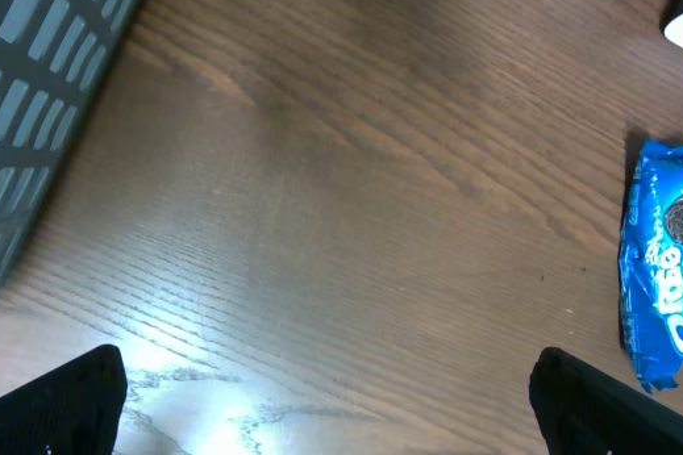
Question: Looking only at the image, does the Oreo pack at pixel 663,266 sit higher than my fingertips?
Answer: yes

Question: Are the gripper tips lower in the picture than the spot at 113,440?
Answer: no

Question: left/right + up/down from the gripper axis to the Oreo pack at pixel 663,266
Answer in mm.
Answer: right by 269, down by 109

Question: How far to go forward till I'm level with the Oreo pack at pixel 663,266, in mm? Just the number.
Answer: 215

